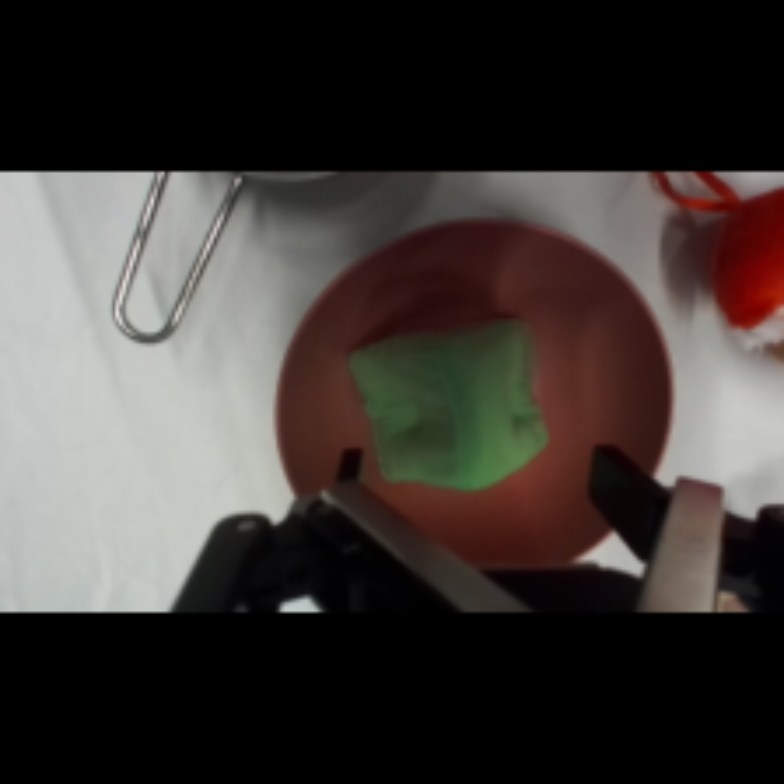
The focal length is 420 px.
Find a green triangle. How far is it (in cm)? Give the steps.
Position in the image: (453, 407)
Endpoints: (436, 333), (466, 491)
Apparent span = sqrt((466 - 436)^2 + (491 - 333)^2) = 161 px
Physical span: about 8.0 cm
Depth = focal length * physical span / apparent span = 420 * 8.0 / 161 = 20.9 cm
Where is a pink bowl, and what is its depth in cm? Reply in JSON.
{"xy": [603, 323], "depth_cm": 19.5}
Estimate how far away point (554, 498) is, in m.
0.23
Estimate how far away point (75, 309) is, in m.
0.23
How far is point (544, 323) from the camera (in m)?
0.22
